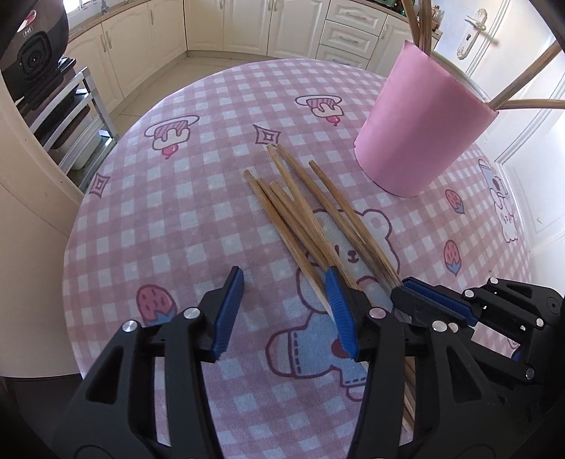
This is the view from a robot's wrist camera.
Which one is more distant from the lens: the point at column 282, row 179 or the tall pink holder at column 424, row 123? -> The point at column 282, row 179
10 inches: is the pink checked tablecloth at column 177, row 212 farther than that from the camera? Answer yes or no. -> No
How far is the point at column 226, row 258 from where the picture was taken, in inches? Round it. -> Around 5 inches
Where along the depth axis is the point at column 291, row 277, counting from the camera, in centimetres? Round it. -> Around 13 centimetres
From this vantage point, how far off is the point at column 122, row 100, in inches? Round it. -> Around 41 inches
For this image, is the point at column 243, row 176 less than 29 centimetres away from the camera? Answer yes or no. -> Yes
